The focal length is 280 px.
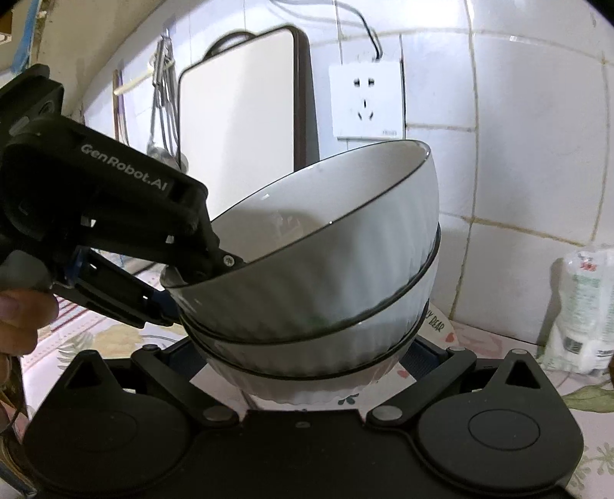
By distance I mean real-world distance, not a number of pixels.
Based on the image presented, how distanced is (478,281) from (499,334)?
3.11 inches

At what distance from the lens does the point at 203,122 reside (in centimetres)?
40.6

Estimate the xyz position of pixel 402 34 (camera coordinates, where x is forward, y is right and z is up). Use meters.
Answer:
(0.214, 0.106, 0.244)

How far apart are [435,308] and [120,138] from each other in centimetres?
85.4

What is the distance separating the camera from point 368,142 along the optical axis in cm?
30.1

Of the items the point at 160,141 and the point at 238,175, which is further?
the point at 160,141

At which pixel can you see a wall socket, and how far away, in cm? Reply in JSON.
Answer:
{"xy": [367, 102], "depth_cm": 27.4}

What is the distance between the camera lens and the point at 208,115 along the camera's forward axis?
394 mm

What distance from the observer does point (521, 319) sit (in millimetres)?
268

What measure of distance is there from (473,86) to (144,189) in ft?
0.96

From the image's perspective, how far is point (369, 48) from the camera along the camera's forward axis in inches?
9.55

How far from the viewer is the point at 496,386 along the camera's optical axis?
0.194ft

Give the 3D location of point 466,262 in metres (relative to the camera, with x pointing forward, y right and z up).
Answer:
(0.293, 0.189, 0.005)

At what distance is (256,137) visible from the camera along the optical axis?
351 millimetres

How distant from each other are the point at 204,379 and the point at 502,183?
372mm

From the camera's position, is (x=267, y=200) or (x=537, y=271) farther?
(x=537, y=271)

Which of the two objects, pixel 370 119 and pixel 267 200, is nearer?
pixel 267 200

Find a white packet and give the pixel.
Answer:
[583, 311]

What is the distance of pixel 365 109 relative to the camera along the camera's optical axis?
27.9 cm
